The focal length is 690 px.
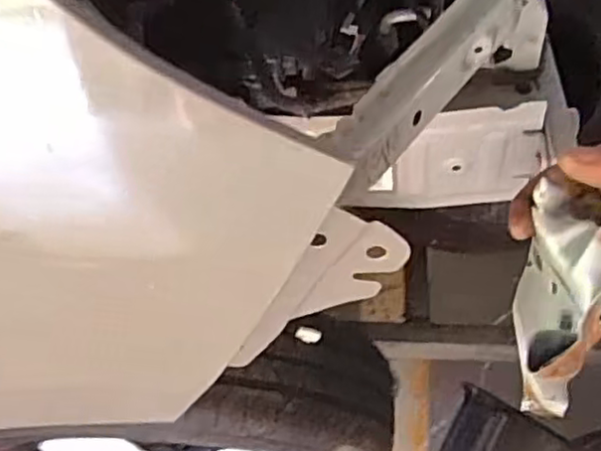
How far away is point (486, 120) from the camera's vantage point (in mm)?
678

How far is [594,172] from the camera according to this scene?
329mm

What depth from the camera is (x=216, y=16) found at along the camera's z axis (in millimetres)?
604

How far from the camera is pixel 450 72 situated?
0.50m

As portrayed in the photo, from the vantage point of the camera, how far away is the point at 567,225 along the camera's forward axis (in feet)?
1.19

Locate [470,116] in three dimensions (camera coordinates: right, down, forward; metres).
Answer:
(0.164, -0.104, 0.673)

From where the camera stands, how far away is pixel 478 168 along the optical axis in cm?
73.8

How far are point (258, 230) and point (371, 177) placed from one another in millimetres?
112

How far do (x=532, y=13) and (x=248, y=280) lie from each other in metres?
0.36

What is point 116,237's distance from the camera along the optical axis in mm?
528

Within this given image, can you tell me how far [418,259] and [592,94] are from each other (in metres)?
0.43

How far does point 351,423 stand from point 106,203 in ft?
1.11

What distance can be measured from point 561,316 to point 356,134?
0.572 feet

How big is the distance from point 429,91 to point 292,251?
16.1cm

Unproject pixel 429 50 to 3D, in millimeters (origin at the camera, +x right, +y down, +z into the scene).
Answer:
(91, -122, 493)

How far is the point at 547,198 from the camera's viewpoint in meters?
0.37

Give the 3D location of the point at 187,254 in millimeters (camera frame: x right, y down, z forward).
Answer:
(-90, 24, 544)

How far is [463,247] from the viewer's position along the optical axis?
3.712 feet
